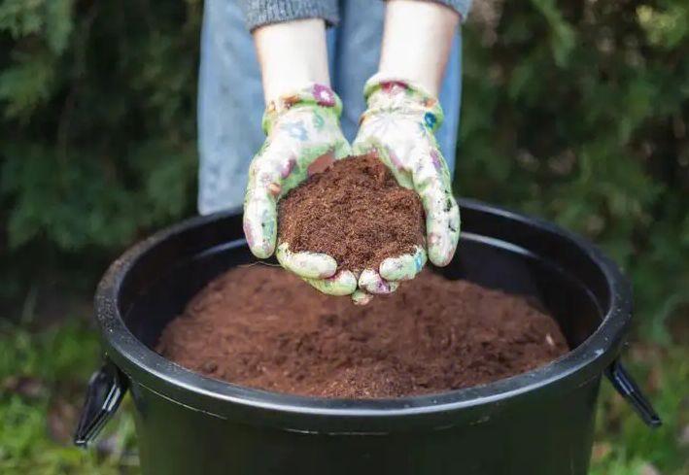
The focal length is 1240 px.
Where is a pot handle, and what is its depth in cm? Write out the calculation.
Position in the image: (100, 402)
Endpoints: (80, 446), (116, 366)
Size in pixels = sqrt((116 - 80)**2 + (446 - 366)**2) = 88 px
Actual size ~ 7.8 cm
Depth = focal length * actual size / size in pixels = 1240 * 7.8 / 88 = 109.9 cm
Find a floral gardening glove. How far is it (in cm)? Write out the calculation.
Position in the image: (412, 170)
Endpoints: (400, 81), (416, 273)
Size in pixels = sqrt((416 - 400)**2 + (273 - 81)**2) = 193 px
Actual size ~ 17.2 cm
Depth = focal length * actual size / size in pixels = 1240 * 17.2 / 193 = 110.5 cm
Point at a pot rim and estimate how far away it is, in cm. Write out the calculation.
Position in the image: (359, 409)
Endpoints: (106, 355), (619, 343)
Size in pixels = sqrt((619 - 106)**2 + (355 - 343)**2) = 513 px
Actual size ~ 41.1 cm
Depth = focal length * actual size / size in pixels = 1240 * 41.1 / 513 = 99.3 cm
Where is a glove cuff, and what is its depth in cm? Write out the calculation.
Position in the image: (401, 99)
Endpoints: (363, 86), (444, 115)
Size in pixels = sqrt((444 - 363)**2 + (115 - 86)**2) = 86 px
Actual size ~ 7.9 cm
Depth = focal length * actual size / size in pixels = 1240 * 7.9 / 86 = 113.9 cm
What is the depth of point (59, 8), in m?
1.542
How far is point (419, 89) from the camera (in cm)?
115.5
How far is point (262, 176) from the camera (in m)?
1.086
